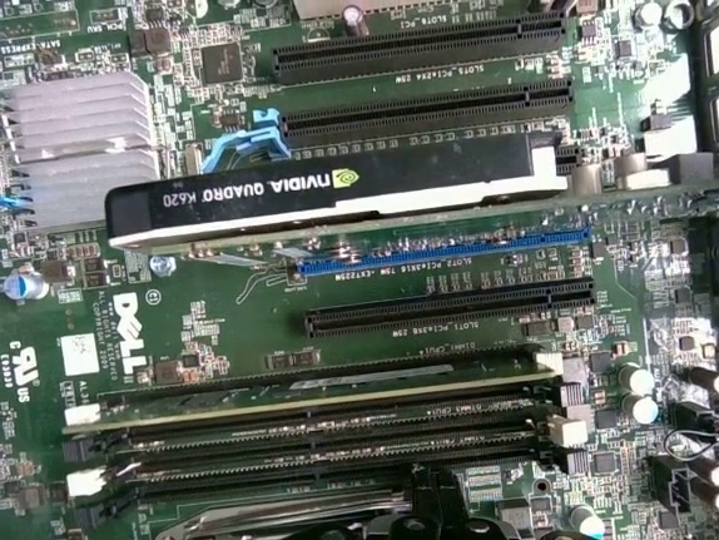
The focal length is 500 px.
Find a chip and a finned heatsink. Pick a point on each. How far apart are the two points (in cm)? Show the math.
Chip: pixel (221, 59), depth ≈ 16.1 cm
Finned heatsink: pixel (77, 134), depth ≈ 15.4 cm
Difference in the image plane ≈ 5.1 cm
Depth difference = 16.1 - 15.4 = 0.7 cm
Total distance = √(difference in the image plane² + depth difference²) = √(5.1² + 0.7²) = 5.1 cm
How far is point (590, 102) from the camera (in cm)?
16.1
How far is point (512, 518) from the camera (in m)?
0.161
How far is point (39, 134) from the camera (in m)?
0.155
